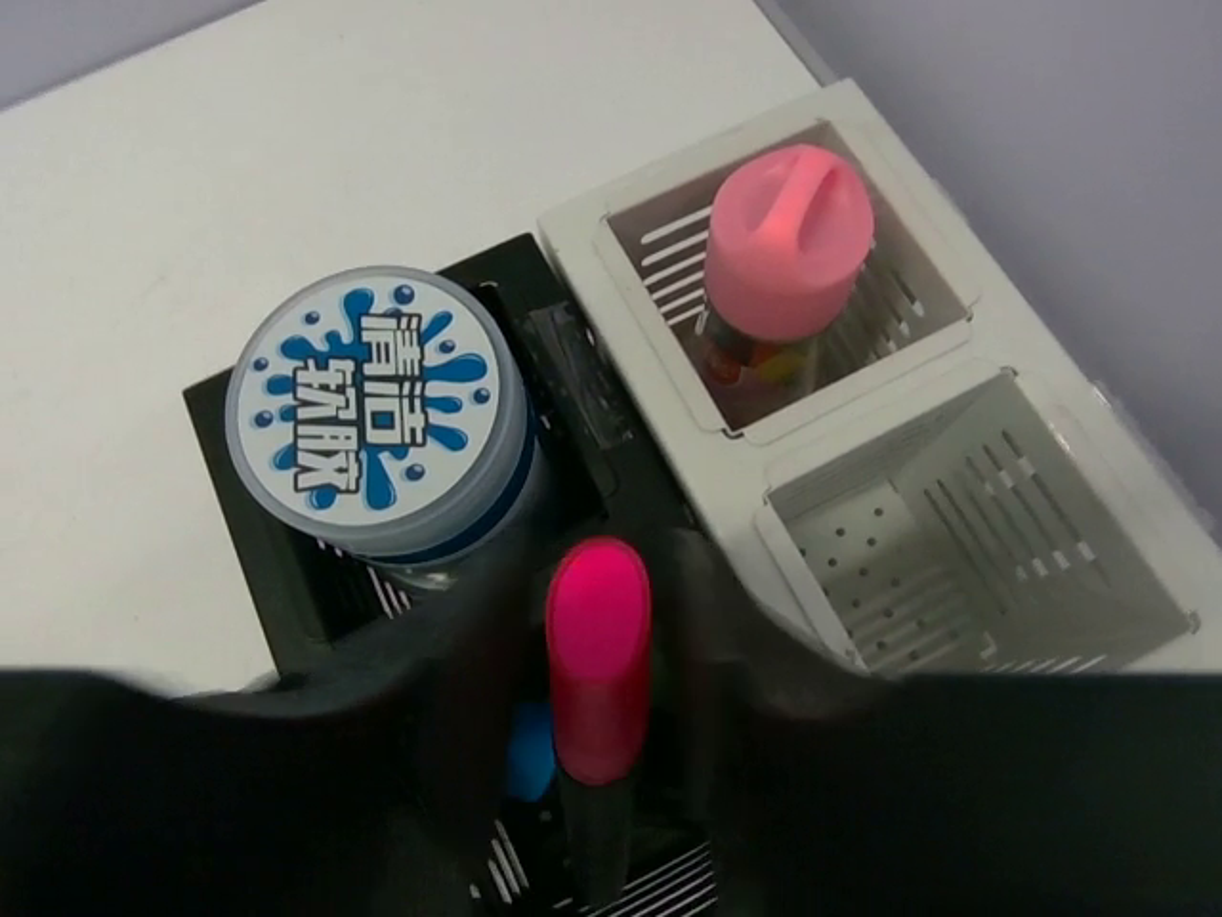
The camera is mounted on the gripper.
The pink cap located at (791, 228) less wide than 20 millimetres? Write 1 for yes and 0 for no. 0
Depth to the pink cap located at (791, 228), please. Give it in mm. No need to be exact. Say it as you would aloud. one hundred seventy-eight millimetres
